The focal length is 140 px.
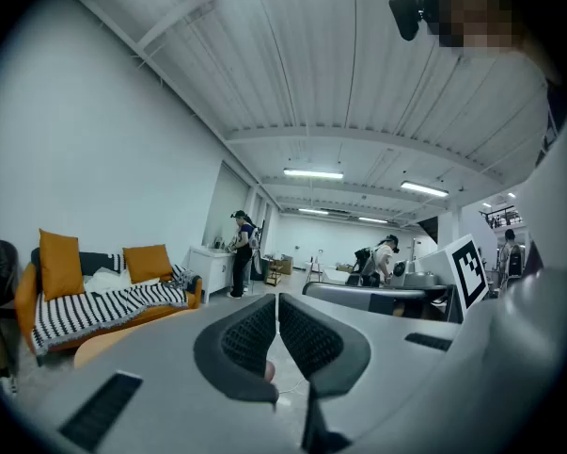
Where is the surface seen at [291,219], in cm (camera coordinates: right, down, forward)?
(29.9, -28.1, 565.2)

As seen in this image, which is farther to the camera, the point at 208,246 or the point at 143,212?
the point at 208,246

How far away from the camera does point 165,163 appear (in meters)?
1.459

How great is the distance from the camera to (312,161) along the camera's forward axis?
3.024m

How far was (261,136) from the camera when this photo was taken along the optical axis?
212.0 centimetres

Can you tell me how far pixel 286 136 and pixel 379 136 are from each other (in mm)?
1442

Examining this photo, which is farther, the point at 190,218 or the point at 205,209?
the point at 205,209

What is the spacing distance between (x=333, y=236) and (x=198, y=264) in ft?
14.924

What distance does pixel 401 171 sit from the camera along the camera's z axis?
2546 millimetres

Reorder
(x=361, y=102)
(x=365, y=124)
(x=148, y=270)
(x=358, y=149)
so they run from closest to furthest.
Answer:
(x=148, y=270)
(x=361, y=102)
(x=365, y=124)
(x=358, y=149)

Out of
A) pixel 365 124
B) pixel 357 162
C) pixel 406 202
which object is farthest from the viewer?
pixel 406 202

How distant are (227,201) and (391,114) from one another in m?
3.525

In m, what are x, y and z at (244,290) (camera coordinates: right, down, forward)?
(-0.754, 1.264, 2.646)

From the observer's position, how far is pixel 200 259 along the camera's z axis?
6.703ft

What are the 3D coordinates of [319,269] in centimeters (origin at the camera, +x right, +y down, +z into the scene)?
(112.6, 134.7, 435.9)

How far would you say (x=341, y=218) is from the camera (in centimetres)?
522.3

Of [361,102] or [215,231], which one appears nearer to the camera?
[361,102]

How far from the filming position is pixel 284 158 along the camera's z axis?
10.099ft

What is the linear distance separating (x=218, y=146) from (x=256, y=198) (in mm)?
2407

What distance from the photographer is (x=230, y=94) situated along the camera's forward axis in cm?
148.7

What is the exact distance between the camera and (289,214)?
5.685m

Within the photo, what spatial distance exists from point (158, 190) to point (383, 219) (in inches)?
258.76

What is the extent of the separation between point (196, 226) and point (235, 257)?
891 millimetres
